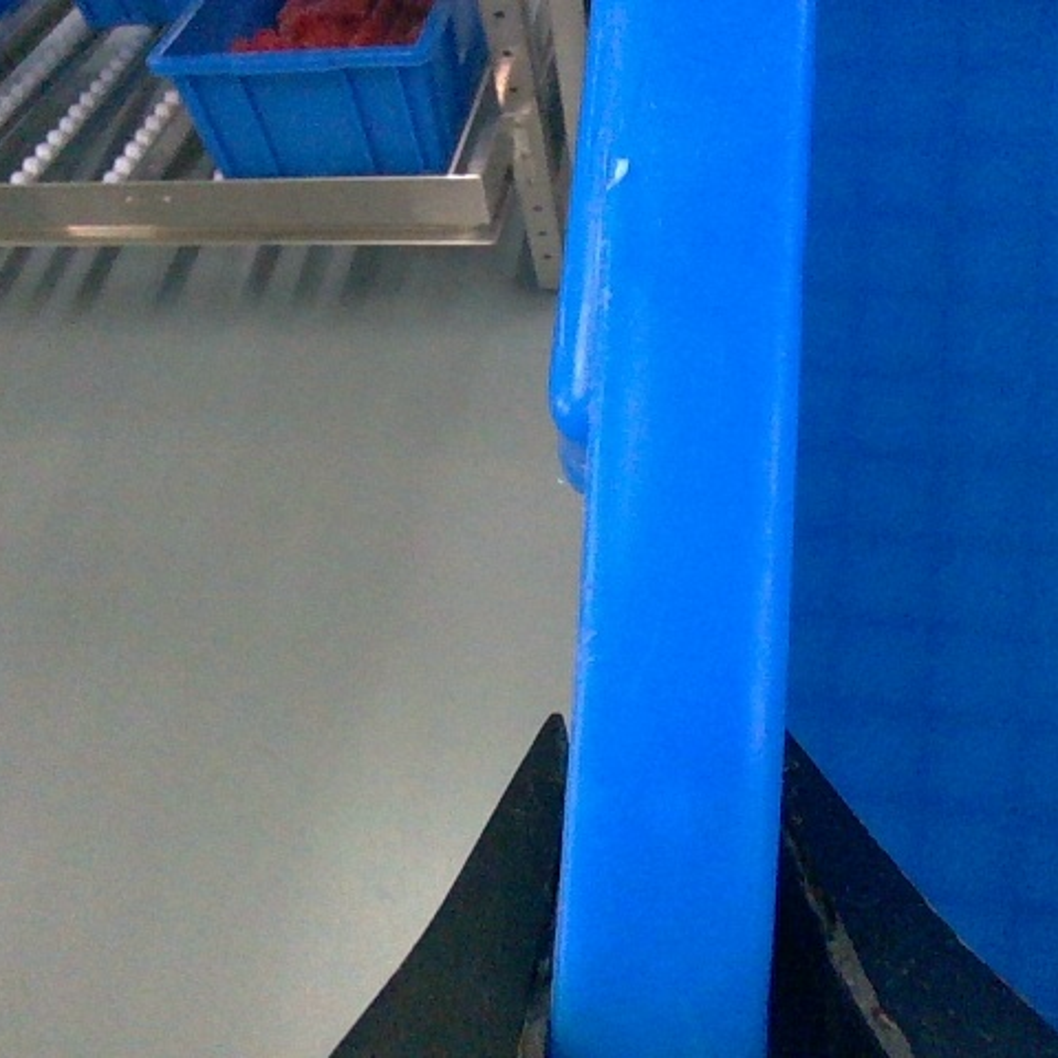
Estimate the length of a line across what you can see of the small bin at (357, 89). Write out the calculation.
True size ≈ 36.6 cm
Edges: (177, 89), (474, 89)
Size in the image = 474 − 177 = 297 px
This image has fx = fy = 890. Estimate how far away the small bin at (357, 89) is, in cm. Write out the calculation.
Depth = focal length × true size ÷ size in the image = 890 × 36.6 ÷ 297 = 109.7 cm
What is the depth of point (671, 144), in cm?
7.2
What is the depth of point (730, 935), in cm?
6.4
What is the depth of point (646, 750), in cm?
6.6
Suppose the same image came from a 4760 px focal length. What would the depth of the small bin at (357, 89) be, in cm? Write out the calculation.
Depth = focal length × true size ÷ size in the image = 4760 × 36.6 ÷ 297 = 586.6 cm
